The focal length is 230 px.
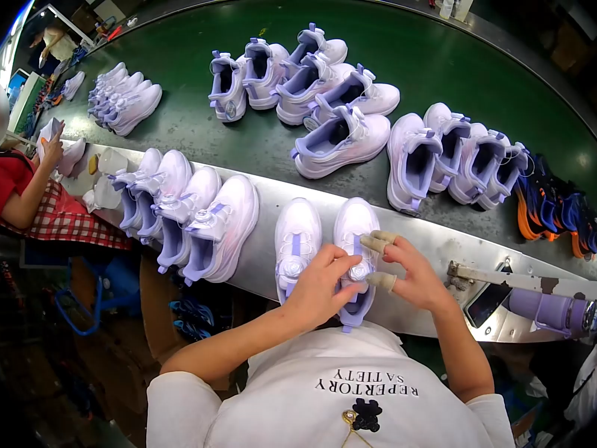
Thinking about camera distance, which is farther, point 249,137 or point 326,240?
point 249,137

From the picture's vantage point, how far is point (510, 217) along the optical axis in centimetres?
40.8

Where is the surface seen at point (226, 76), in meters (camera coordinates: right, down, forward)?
(-0.184, -0.365, 0.467)

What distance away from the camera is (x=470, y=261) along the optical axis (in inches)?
15.59

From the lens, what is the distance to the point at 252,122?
1.710 feet

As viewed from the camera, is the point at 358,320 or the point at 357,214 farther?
the point at 357,214

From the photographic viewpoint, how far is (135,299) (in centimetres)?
98.9

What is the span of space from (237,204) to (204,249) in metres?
0.117

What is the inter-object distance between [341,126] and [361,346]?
1.221 ft

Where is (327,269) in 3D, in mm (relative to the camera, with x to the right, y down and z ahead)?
(35, 56, 282)

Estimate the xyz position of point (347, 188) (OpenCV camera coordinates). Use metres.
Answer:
(0.101, -0.073, 0.469)

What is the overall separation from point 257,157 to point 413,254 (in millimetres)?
381

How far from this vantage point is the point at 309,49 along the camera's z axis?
43.6 cm

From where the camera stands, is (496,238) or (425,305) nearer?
(425,305)

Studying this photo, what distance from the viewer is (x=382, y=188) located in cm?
46.3

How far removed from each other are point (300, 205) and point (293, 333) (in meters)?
0.224

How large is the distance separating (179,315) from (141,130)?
0.730 metres

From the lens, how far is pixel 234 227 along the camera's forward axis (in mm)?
414

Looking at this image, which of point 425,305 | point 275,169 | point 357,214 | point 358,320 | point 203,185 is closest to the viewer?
point 425,305

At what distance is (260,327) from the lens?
10.23 inches

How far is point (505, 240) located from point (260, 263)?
23.27 inches

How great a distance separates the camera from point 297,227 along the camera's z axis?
0.391 metres

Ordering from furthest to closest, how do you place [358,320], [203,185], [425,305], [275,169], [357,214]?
1. [275,169]
2. [203,185]
3. [357,214]
4. [358,320]
5. [425,305]
